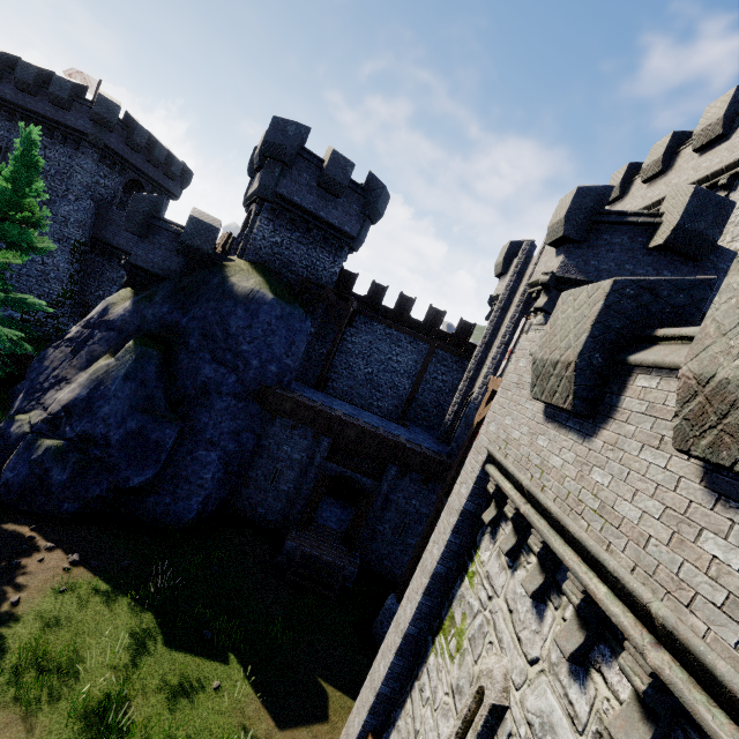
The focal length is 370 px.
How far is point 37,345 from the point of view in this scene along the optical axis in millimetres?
24594

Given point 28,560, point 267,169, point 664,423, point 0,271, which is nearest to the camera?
point 664,423

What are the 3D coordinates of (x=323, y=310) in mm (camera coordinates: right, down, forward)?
(-2613, -3407, 21172)

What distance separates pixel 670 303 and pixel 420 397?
18.1 metres

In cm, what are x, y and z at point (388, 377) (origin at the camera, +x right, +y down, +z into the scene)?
(116, 46, 2259)

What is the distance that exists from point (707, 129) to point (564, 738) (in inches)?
808

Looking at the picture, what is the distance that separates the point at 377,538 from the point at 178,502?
322 inches

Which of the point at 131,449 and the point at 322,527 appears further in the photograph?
the point at 322,527

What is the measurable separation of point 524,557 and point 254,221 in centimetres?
1891

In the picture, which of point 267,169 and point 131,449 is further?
point 267,169

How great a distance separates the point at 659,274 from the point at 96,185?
115 feet

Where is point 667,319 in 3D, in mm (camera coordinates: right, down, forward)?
(3828, -644, 4738)

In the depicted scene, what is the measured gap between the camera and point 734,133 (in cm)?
1370

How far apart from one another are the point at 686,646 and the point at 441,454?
45.8 ft

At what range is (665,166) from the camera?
668 inches

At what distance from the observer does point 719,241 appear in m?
12.8

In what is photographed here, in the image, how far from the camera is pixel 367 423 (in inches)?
653

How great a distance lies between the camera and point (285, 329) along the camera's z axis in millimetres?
16688

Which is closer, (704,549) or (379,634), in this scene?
(704,549)

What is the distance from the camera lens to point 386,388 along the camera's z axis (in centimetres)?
2264

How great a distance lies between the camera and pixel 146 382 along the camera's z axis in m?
13.9

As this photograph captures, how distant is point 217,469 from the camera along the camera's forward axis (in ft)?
48.8

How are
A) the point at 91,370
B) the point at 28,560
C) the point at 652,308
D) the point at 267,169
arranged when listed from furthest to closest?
the point at 267,169 > the point at 91,370 > the point at 28,560 > the point at 652,308
